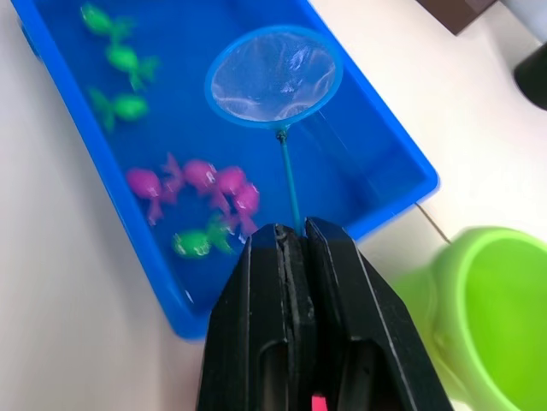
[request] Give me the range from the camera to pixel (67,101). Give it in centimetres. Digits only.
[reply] 19.1
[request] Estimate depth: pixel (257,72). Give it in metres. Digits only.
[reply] 0.186
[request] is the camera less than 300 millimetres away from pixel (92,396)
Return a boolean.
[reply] True
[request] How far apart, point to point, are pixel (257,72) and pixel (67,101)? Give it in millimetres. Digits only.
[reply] 112
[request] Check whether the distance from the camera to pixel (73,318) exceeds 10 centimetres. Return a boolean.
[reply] True
